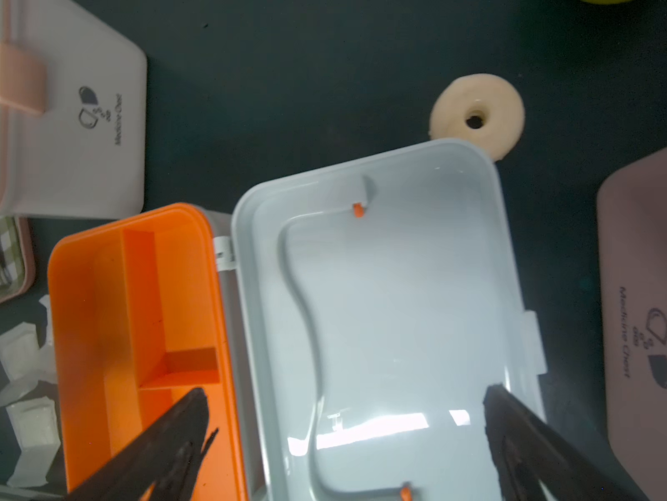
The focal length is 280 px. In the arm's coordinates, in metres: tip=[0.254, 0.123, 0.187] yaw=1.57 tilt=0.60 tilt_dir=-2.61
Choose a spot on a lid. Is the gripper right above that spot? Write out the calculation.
Lid: at (387, 319)
Spot straight below the gripper: (386, 337)
Offset right in the image ~ 0.001 m
Offset up in the image ~ 0.011 m
Image right, in the arm's axes = (cos(yaw), sin(yaw)) = (cos(1.57), sin(1.57)) = (0.001, 1.000)
Image up, in the arm's axes = (-sin(yaw), cos(yaw)) = (-1.000, 0.001)
Move = offset right * image right + offset up * image up = 0.001 * (0.001, 1.000) + 0.011 * (-1.000, 0.001) = (-0.011, 0.001) m
New position = tip + move = (0.254, 0.123) + (-0.011, 0.001) = (0.243, 0.124) m
Length of the move = sqrt((-0.011)**2 + 0.001**2) = 0.011 m
Lined up (within 0.02 m)? 0.011 < 0.02, so yes
